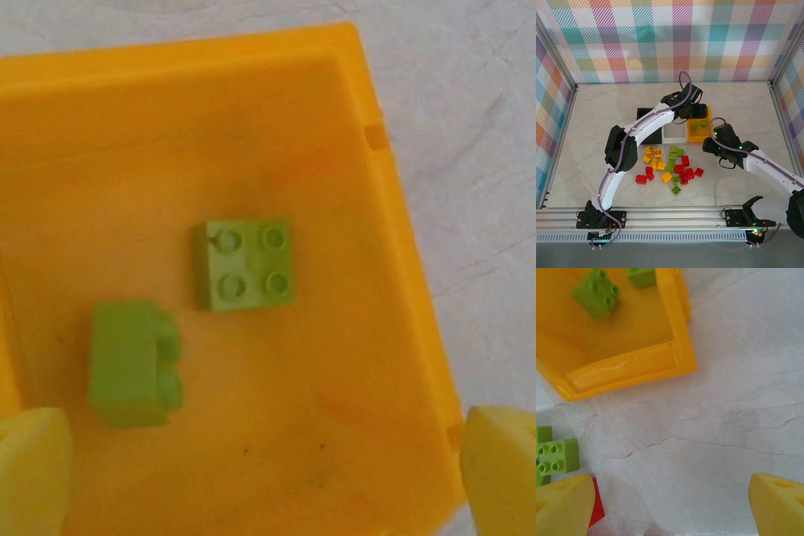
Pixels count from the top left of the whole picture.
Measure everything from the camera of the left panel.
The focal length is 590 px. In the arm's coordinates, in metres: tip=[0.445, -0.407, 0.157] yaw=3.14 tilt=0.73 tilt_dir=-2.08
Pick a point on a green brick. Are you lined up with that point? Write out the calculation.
Green brick: at (246, 263)
Going straight down, the gripper lands at: (141, 380)
Error right in the image ~ 0.038 m
Error up in the image ~ 0.038 m
Image right, in the arm's axes = (cos(yaw), sin(yaw)) = (cos(3.14), sin(3.14)) = (-1.000, 0.002)
Image up, in the arm's axes = (-sin(yaw), cos(yaw)) = (-0.002, -1.000)
Move = error right * image right + error up * image up = 0.038 * (-1.000, 0.002) + 0.038 * (-0.002, -1.000) = (-0.038, -0.038) m
New position = tip + move = (0.445, -0.407) + (-0.038, -0.038) = (0.407, -0.445) m
Distance to move = sqrt((-0.038)**2 + (-0.038)**2) = 0.054 m
Lined up (within 0.02 m)? 0.054 >= 0.02, so no
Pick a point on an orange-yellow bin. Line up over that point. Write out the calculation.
Orange-yellow bin: at (398, 242)
Going straight down, the gripper lands at: (141, 380)
Error right in the image ~ 0.063 m
Error up in the image ~ 0.040 m
Image right, in the arm's axes = (cos(yaw), sin(yaw)) = (cos(3.14), sin(3.14)) = (-1.000, 0.002)
Image up, in the arm's axes = (-sin(yaw), cos(yaw)) = (-0.002, -1.000)
Move = error right * image right + error up * image up = 0.063 * (-1.000, 0.002) + 0.040 * (-0.002, -1.000) = (-0.063, -0.040) m
New position = tip + move = (0.445, -0.407) + (-0.063, -0.040) = (0.382, -0.447) m
Distance to move = sqrt((-0.063)**2 + (-0.040)**2) = 0.075 m
Lined up before moving (within 0.02 m)? 0.075 >= 0.02, so no
